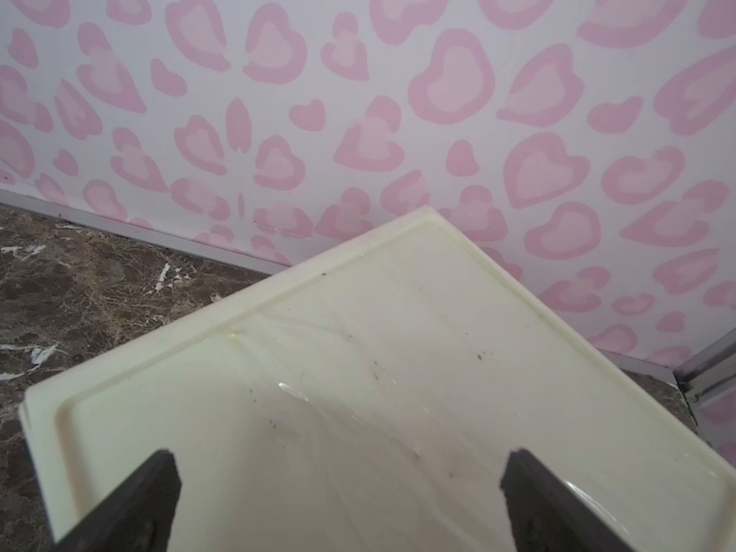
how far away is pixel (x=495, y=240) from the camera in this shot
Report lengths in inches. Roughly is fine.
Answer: About 17 in
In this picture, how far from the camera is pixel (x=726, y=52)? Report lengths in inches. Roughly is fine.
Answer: About 11 in
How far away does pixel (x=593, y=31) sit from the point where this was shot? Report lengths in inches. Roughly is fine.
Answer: About 11 in
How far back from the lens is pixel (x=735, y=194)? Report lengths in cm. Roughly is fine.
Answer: About 36 cm
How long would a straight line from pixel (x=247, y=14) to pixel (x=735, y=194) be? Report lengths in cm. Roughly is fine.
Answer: About 46 cm
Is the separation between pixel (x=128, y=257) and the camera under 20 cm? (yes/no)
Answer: No
